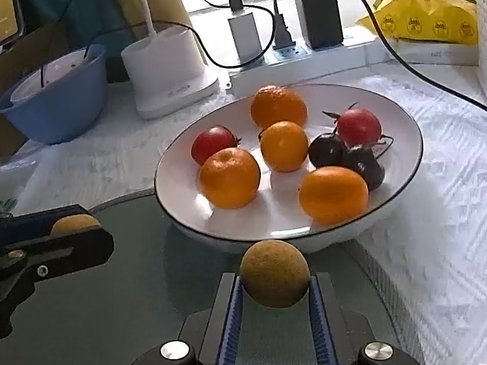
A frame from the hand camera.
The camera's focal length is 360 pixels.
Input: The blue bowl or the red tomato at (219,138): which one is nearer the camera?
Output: red tomato
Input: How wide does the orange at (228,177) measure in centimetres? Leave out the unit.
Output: 3.7
